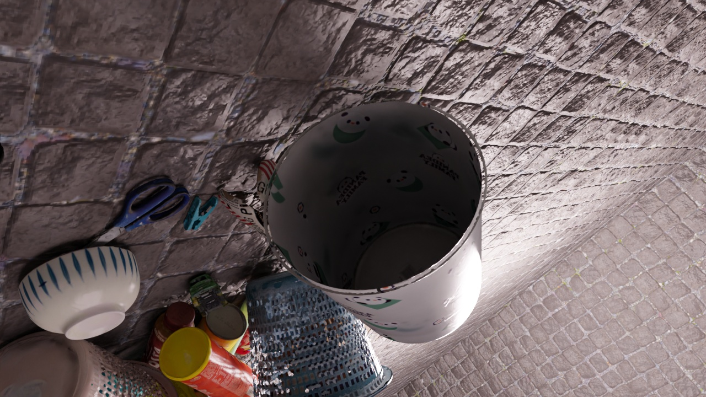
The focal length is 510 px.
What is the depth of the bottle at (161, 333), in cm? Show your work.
Edges: (191, 305), (145, 361)
Physical span ≈ 11.0 cm
Apparent span = √((191 − 145)² + (361 − 305)²) = 72 px
Depth = focal length × physical span / apparent span = 510 × 11.0 / 72 = 77.9 cm
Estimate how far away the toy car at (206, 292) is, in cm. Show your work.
Edges: (196, 276), (213, 308)
Physical span ≈ 5.3 cm
Apparent span = √((213 − 196)² + (308 − 276)²) = 36 px
Depth = focal length × physical span / apparent span = 510 × 5.3 / 36 = 75.1 cm
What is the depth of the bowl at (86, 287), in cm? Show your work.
Edges: (18, 289), (139, 289)
Physical span ≈ 13.0 cm
Apparent span = 139 − 18 = 121 px
Depth = focal length × physical span / apparent span = 510 × 13.0 / 121 = 54.8 cm
